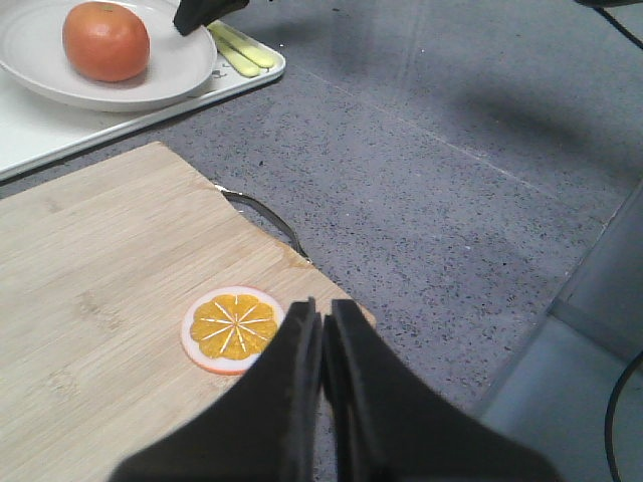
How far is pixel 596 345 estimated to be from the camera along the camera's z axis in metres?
1.352

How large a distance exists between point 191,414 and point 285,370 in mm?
182

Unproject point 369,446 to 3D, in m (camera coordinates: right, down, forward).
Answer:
(0.006, 0.029, 0.063)

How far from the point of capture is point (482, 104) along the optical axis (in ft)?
1.754

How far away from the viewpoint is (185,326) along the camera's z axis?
0.904 ft

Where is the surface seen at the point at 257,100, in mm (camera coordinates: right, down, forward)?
(-66, -120, 501)

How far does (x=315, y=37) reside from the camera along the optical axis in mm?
629

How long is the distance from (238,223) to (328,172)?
0.362 feet

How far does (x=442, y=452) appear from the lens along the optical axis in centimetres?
6.0

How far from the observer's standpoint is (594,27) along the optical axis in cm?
73.8

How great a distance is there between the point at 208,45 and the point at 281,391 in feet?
1.611

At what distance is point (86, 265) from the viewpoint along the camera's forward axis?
306 mm

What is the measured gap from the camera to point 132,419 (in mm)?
240

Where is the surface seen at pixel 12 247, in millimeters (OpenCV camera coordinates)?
(-194, 18, 310)

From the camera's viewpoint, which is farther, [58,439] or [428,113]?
[428,113]

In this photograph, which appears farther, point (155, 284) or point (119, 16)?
point (119, 16)

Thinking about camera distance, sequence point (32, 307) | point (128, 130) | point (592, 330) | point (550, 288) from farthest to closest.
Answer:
point (592, 330) → point (128, 130) → point (550, 288) → point (32, 307)

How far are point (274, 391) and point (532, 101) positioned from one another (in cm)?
55.1

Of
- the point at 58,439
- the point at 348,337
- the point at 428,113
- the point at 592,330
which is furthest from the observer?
the point at 592,330

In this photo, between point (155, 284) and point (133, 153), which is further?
point (133, 153)

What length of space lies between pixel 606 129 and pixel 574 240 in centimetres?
20.0

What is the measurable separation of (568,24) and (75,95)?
26.83 inches

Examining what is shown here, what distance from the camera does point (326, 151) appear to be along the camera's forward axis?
0.446 meters
